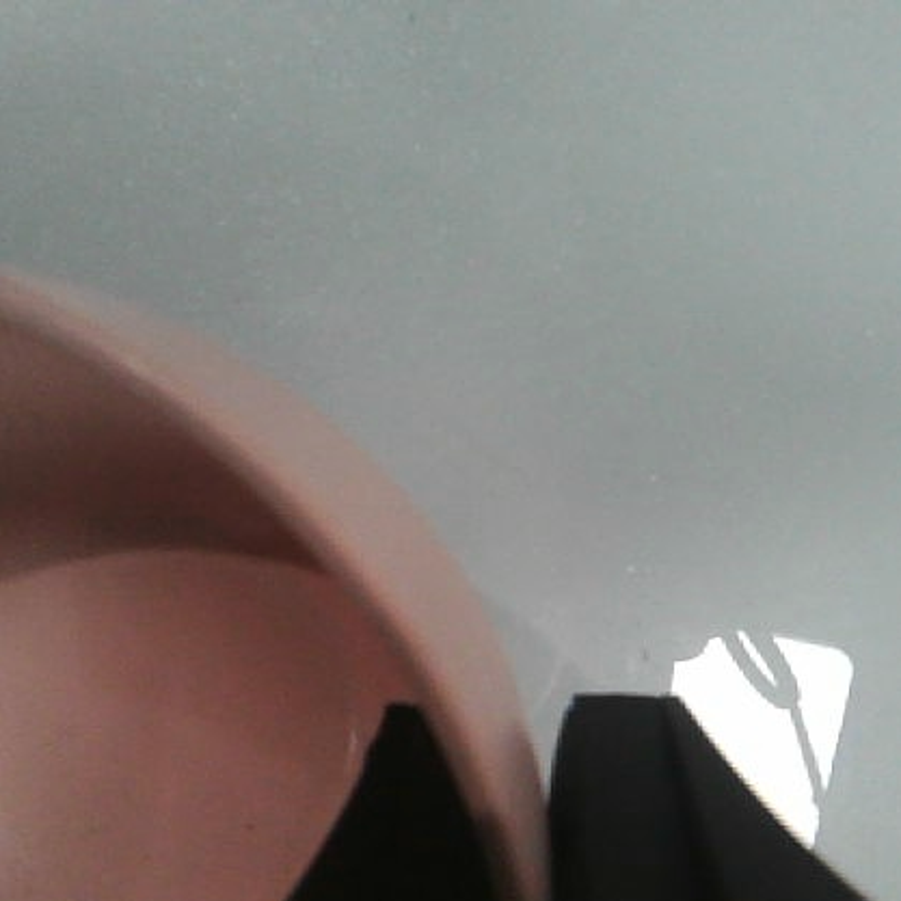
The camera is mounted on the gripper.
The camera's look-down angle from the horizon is 79 deg.
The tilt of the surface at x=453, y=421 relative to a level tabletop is 0 deg.
